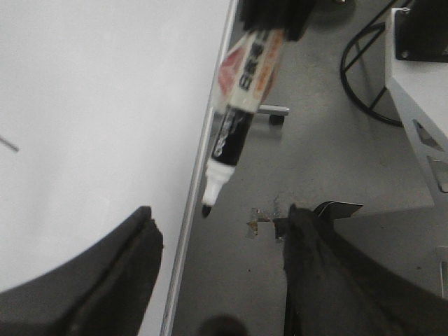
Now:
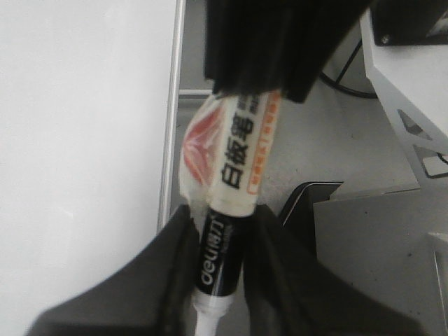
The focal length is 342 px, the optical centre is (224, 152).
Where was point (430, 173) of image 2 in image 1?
[443, 189]
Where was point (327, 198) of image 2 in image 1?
[348, 216]
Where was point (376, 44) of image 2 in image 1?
[397, 58]
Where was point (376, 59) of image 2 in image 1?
[395, 70]
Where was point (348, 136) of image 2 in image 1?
[377, 161]
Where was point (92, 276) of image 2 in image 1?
hidden
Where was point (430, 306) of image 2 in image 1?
hidden
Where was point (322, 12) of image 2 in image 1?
out of view
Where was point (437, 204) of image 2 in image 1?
out of view
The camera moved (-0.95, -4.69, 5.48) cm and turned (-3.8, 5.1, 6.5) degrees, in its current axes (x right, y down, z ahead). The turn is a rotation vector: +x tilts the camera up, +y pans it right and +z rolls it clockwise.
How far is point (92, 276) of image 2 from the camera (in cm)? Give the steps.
In image 1: hidden, so can't triangulate
Depth by eye ≈ 32.0 cm
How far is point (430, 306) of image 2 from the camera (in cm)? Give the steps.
In image 1: hidden, so can't triangulate
Depth by eye ≈ 49.5 cm
